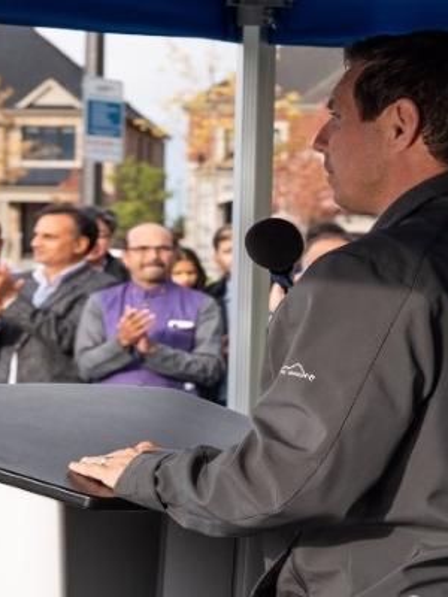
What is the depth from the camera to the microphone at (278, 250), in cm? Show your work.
Edge pixels: (284, 218), (284, 291)
Physical span across the line of sight ≈ 12.2 cm
Apparent span = 291 − 218 = 73 px
Focal length ≈ 1620 px
Distance from the camera = focal length × physical span ÷ apparent span = 1620 × 12.2 ÷ 73 = 270.7 cm
